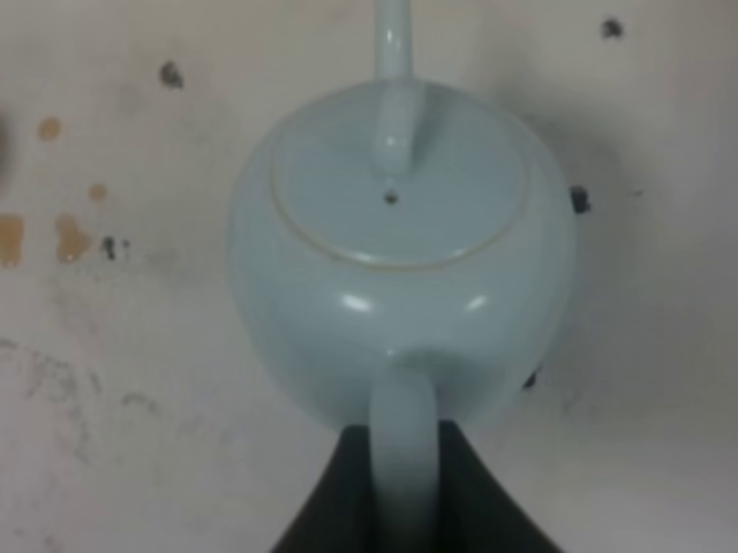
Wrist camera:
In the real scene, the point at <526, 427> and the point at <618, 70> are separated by 135 mm, point to point.
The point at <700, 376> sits 234 mm from the camera.
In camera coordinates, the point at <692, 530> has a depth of 225 mm.
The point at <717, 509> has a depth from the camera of 226 mm.
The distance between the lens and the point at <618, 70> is 259 mm.
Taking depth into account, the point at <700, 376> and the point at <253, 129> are 182 mm apart.
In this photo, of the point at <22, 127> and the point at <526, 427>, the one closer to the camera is the point at <526, 427>.
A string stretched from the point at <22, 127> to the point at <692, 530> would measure 282 mm.
